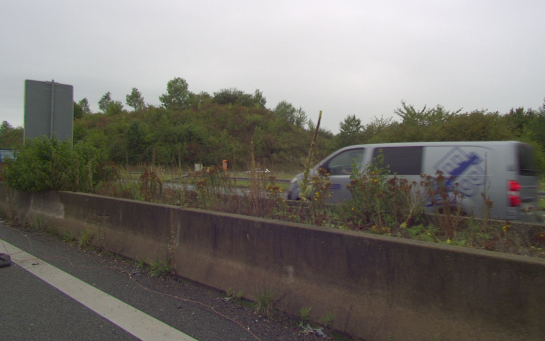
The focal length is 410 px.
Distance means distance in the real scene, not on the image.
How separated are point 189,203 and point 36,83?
7.35 meters

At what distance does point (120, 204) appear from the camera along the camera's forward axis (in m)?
6.29

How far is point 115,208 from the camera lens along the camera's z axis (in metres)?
6.29

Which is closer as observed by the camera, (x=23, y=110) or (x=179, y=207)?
(x=179, y=207)

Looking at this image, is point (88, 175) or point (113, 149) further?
point (113, 149)

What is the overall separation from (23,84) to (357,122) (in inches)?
1670

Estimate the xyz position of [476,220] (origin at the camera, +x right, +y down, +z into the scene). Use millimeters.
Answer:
(3352, 789, 6673)

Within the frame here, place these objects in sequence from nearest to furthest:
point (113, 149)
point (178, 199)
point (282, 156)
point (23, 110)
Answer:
point (178, 199) < point (23, 110) < point (113, 149) < point (282, 156)

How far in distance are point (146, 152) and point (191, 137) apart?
819 centimetres

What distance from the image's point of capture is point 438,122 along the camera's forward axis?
123ft

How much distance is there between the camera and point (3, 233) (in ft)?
27.2

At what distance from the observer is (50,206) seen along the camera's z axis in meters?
8.38

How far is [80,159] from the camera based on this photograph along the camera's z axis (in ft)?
29.0

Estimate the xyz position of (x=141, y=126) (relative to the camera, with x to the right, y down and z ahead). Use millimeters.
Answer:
(-24770, -8062, 77063)

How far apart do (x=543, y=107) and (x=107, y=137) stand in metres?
77.8

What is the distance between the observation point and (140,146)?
71.5 metres

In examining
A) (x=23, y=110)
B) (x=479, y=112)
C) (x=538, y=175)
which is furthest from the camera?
(x=479, y=112)

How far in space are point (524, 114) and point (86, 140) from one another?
282 feet

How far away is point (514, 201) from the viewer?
6256 millimetres

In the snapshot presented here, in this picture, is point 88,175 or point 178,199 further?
point 88,175

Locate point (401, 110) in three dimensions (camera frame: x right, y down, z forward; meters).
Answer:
(13.55, -6.16, 42.48)

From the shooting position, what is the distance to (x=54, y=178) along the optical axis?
8434 mm

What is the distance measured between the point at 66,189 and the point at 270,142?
68.8 metres
